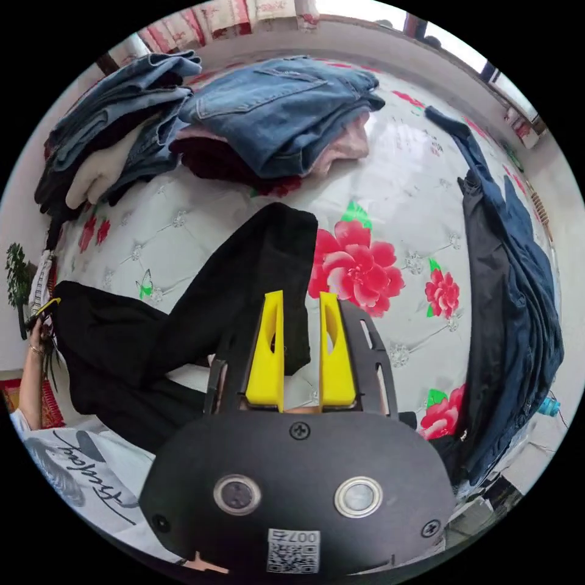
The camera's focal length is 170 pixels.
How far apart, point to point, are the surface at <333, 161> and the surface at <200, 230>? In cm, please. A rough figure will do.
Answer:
28
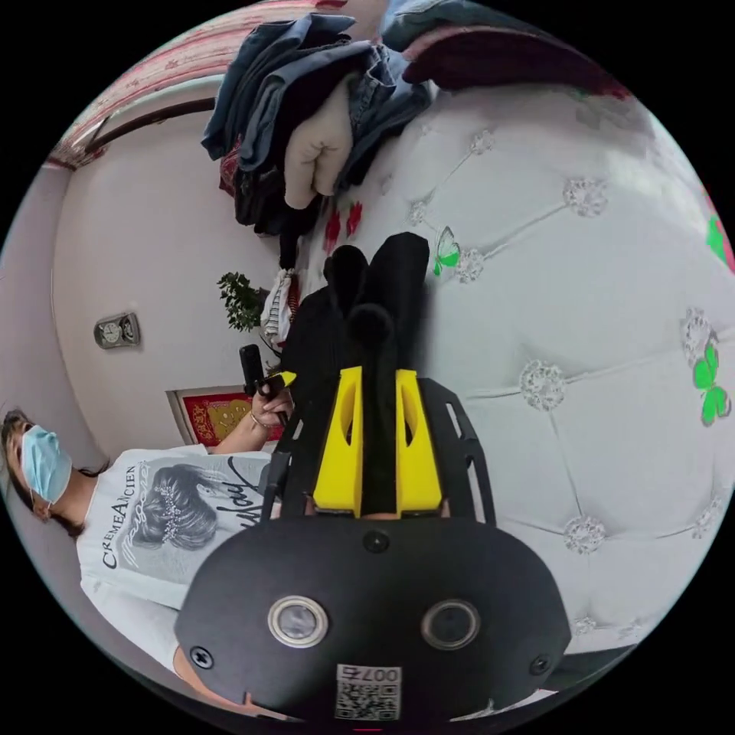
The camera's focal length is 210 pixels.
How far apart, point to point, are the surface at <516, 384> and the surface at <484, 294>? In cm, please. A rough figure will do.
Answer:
8
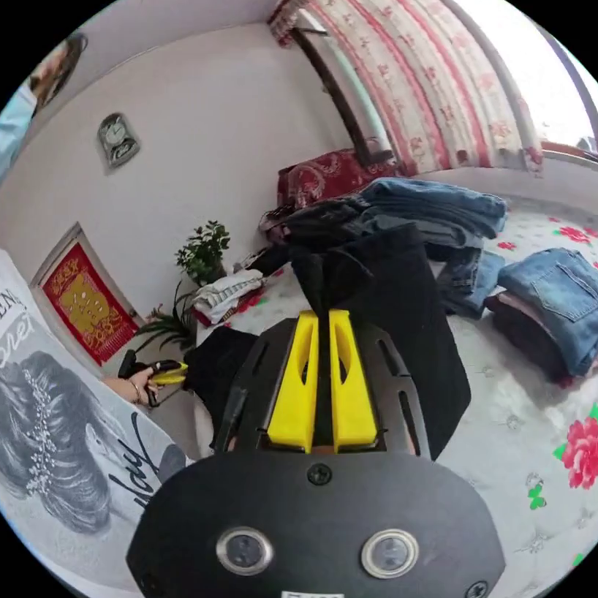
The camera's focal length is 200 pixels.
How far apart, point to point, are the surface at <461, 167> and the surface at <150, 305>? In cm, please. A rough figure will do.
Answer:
283
